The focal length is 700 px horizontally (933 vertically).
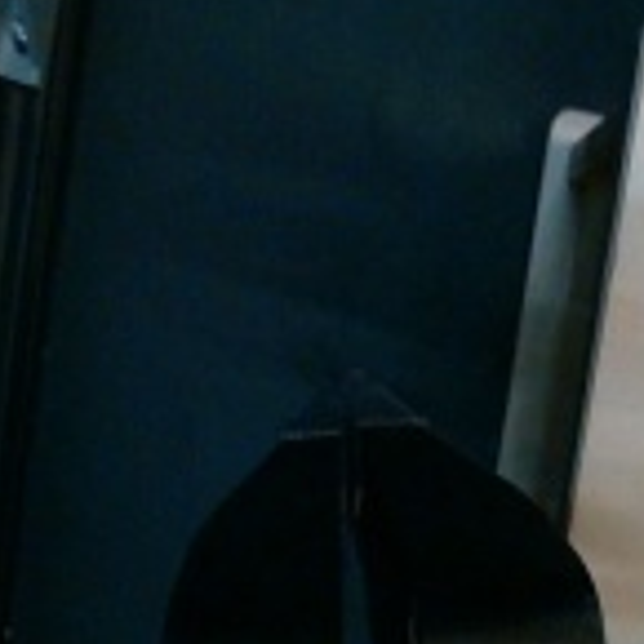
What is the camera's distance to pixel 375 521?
11.6 cm

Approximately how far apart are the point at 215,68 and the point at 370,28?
0.066m

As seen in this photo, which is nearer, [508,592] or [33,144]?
[508,592]

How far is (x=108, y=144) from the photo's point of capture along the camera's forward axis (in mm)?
296

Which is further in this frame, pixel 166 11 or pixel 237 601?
pixel 166 11

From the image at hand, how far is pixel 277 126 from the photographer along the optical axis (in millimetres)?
288

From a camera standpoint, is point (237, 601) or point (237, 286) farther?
point (237, 286)

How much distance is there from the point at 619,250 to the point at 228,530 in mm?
108

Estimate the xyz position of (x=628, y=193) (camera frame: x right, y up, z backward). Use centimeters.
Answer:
(6.8, 2.2, -15.5)

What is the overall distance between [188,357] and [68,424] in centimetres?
5.9

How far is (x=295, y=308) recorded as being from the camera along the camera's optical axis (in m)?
0.290

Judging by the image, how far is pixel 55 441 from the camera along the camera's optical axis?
30.3 cm

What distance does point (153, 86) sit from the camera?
0.962 feet

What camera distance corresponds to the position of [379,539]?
11.5 centimetres

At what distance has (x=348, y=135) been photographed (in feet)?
0.936

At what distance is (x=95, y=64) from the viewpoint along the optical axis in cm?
29.7

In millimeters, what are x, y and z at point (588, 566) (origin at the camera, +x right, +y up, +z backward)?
(60, -41, -156)

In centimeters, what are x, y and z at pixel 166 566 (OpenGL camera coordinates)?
(-6.7, -7.9, -29.9)

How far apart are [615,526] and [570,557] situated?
0.264 feet

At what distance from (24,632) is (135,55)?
0.651ft

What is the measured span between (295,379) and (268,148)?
73 mm
